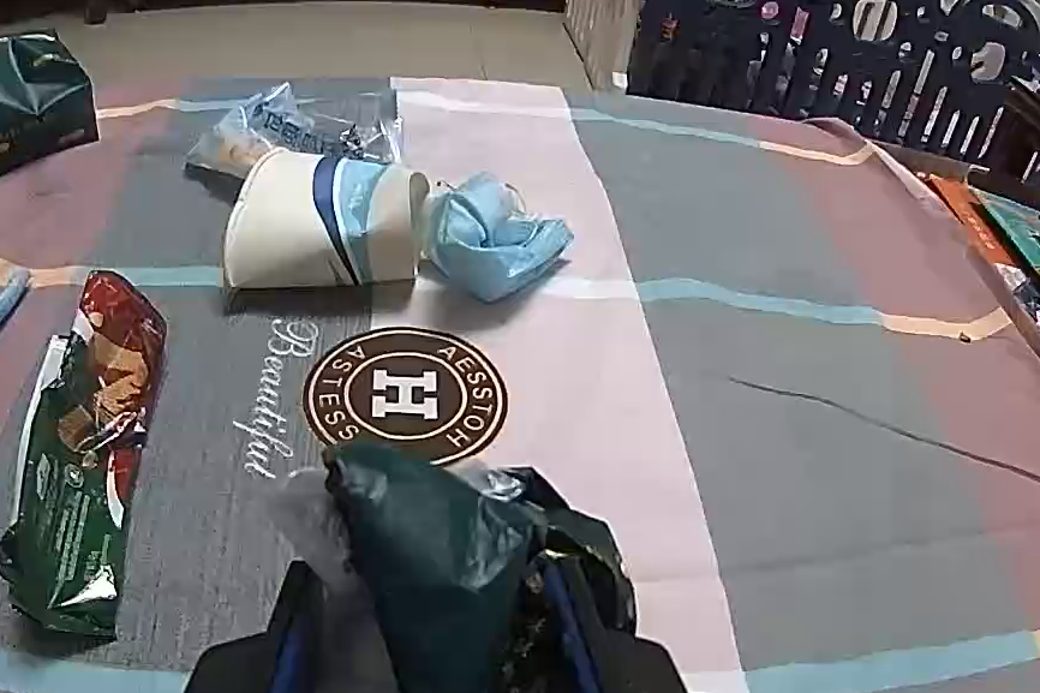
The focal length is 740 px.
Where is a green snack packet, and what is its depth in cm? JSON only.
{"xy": [84, 455], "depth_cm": 24.2}
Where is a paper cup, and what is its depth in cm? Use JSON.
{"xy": [322, 221], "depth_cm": 31.9}
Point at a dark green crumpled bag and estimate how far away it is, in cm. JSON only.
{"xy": [449, 575], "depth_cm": 9.3}
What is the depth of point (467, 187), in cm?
32.8
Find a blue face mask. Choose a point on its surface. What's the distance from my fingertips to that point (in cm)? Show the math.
Where the fingertips would meet: pixel (445, 599), depth ≈ 12.9 cm
Blue face mask: pixel (491, 240), depth ≈ 32.2 cm
Ahead = object depth - fingertip depth = 32.2 - 12.9 = 19.3 cm
Right of the fingertips ≈ 2.2 cm
Down from the fingertips ≈ -10.5 cm
Straight-line distance = √(ahead² + right² + down²) = √(19.3² + 2.2² + (-10.5)²) = 22.1 cm
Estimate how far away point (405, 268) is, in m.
0.329
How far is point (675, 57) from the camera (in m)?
1.413
